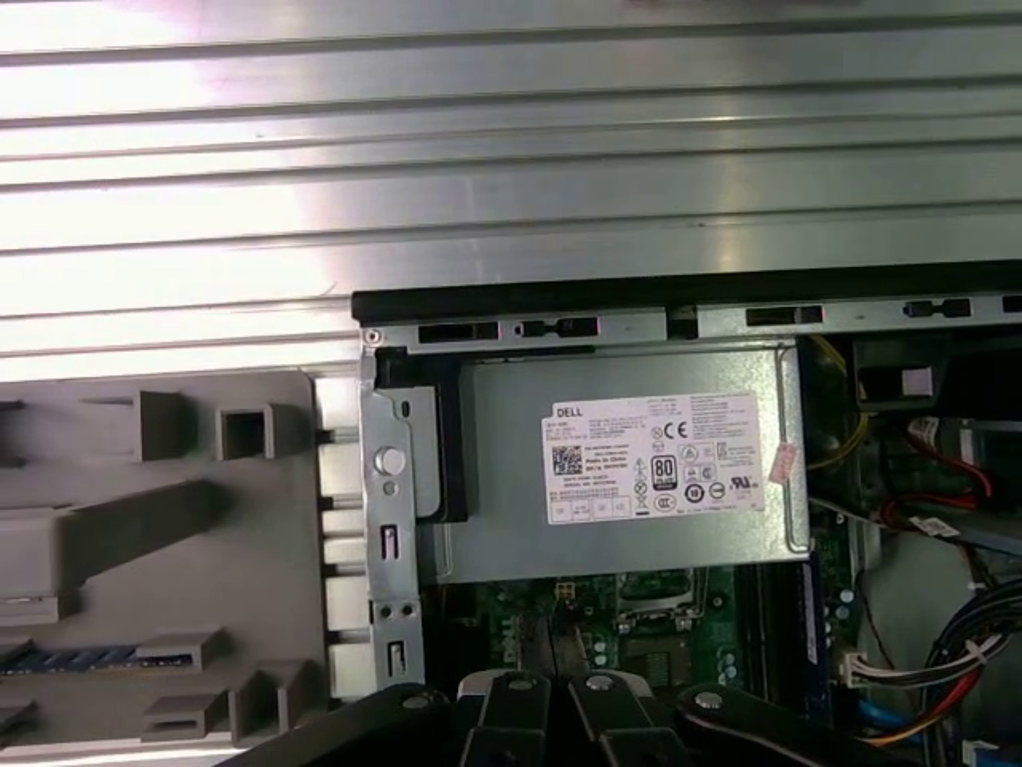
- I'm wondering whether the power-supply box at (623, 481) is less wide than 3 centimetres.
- No
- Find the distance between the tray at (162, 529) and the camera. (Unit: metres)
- 0.320 metres
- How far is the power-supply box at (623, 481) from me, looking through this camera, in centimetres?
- 22.3 centimetres
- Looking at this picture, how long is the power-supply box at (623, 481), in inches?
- 4.7 inches
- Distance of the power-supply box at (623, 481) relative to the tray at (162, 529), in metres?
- 0.241 metres
